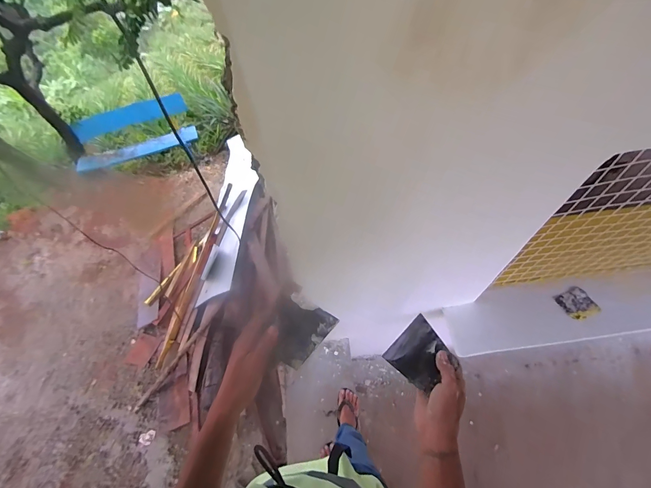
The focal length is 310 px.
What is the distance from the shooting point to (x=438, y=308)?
1.305 m

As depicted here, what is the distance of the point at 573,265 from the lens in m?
1.199

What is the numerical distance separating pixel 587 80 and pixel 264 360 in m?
1.261

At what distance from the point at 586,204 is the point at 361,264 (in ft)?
2.741

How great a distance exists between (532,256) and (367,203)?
25.65 inches

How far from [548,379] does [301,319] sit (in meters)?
1.932

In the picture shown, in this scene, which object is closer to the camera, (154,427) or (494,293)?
(494,293)

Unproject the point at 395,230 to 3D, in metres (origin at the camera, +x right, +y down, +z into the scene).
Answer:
(0.308, -0.060, 1.341)

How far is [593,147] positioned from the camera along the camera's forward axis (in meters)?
0.985

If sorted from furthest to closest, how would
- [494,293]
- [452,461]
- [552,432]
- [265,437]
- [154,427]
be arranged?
1. [154,427]
2. [265,437]
3. [552,432]
4. [494,293]
5. [452,461]

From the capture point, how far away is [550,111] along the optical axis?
42.21 inches

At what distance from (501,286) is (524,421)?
0.940 metres

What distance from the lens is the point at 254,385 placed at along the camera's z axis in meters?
0.423

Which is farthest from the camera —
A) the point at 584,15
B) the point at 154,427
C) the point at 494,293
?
the point at 154,427

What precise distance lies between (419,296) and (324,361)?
528mm

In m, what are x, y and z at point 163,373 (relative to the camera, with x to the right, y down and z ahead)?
(-1.282, 1.025, 2.421)

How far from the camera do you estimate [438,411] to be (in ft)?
1.423

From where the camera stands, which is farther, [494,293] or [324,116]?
[494,293]

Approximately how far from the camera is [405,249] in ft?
4.341

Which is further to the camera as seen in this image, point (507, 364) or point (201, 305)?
point (201, 305)

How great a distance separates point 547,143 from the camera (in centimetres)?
108.0

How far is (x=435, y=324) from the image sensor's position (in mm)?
1331

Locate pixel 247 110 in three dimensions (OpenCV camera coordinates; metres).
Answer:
(-0.118, -0.202, 0.463)
